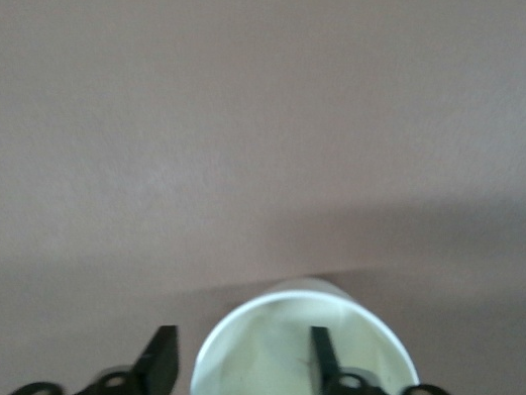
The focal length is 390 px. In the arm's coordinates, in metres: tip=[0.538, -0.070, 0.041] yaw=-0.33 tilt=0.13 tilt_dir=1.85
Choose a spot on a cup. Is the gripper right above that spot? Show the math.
Cup: pixel (250, 394)
Spot straight below the gripper: (247, 346)
Offset right in the picture ≈ 0.002 m
Offset up in the picture ≈ -0.018 m
Picture right, in the arm's axes = (cos(yaw), sin(yaw)) = (cos(-0.33), sin(-0.33)) = (0.946, -0.324)
Picture up, in the arm's axes = (-sin(yaw), cos(yaw)) = (0.324, 0.946)
Move = offset right · picture right + offset up · picture up = 0.002 · (0.946, -0.324) + (-0.018) · (0.324, 0.946) = (-0.004, -0.018) m
New position = tip + move = (0.538, -0.070) + (-0.004, -0.018) = (0.534, -0.088) m
Length of the move = √((-0.004)² + (-0.018)²) = 0.018 m
Lined up (within 0.02 m)? 0.018 < 0.02, so yes
